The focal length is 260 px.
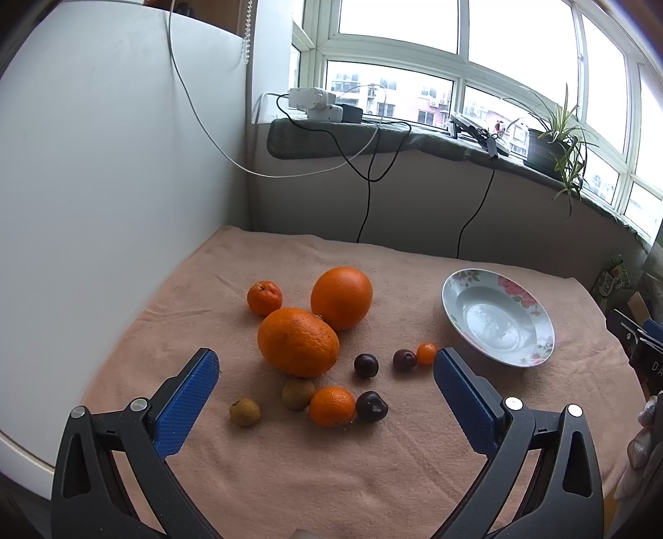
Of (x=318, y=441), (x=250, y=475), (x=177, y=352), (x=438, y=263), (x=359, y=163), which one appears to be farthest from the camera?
(x=359, y=163)

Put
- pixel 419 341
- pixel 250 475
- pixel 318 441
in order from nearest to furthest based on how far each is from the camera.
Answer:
pixel 250 475, pixel 318 441, pixel 419 341

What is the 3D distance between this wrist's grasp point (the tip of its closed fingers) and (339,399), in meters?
0.080

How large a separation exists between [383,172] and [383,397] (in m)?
0.429

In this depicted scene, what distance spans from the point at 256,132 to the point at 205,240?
266mm

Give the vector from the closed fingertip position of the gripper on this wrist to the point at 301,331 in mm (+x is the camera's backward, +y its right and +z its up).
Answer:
(-68, -19, -10)

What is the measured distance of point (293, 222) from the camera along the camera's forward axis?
58.4 centimetres

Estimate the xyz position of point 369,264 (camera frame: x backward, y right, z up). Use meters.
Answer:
(-0.385, 0.064, 0.017)

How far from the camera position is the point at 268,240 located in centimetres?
42.8

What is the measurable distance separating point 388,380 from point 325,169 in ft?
1.408

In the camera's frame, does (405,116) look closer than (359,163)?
No

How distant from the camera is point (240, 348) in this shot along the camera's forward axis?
0.250 m

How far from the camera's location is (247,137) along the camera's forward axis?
0.481m

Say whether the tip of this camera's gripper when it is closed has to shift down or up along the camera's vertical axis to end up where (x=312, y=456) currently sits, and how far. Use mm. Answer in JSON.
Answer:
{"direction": "down", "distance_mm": 109}

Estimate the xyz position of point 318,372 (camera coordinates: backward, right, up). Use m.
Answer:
(-0.204, -0.007, -0.082)

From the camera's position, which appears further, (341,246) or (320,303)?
(341,246)

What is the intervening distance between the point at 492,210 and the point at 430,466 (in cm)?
54.5

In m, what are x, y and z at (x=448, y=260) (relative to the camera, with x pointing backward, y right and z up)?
(-0.420, 0.220, 0.027)

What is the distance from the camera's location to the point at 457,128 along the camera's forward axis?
0.708m

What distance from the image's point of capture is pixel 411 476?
0.487 ft

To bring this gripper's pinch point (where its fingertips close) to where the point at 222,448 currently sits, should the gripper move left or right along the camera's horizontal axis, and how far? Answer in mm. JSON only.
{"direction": "left", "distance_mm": 85}

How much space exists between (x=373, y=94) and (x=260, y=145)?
2.976 ft

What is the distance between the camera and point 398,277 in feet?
1.200

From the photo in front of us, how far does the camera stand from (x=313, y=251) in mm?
404

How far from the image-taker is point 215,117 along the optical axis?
346 millimetres

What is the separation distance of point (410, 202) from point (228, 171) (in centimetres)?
38.1

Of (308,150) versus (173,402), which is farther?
(308,150)
